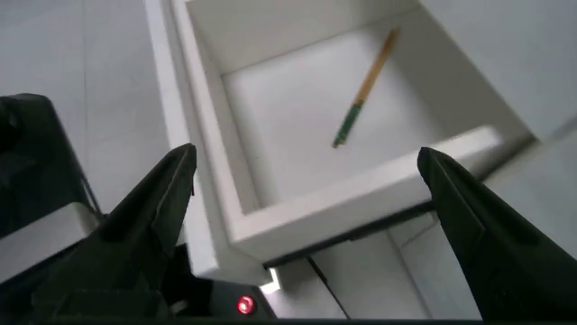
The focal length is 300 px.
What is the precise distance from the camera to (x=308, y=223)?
10.39 inches

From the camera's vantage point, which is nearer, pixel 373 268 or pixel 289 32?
pixel 289 32

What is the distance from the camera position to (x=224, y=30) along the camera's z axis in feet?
1.353

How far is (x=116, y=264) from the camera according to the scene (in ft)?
0.227

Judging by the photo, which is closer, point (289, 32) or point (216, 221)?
point (216, 221)

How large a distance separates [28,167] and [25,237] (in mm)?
100

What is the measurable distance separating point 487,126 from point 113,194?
0.948 m

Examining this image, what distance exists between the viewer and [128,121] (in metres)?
0.986

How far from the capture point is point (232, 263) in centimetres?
23.1

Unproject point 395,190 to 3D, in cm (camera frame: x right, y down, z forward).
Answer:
(9.7, 2.7, 26.6)

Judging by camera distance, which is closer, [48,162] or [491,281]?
[491,281]

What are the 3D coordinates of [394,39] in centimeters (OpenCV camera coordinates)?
(17.1, -19.5, 47.0)

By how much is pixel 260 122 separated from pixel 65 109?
100.1 centimetres

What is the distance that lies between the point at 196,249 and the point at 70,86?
123.1cm

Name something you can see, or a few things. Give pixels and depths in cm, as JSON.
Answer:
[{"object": "drawer", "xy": [207, 134], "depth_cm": 28.3}]

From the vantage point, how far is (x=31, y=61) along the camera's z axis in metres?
1.210

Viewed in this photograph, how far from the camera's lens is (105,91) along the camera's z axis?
106.4 cm

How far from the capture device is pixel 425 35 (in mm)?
463
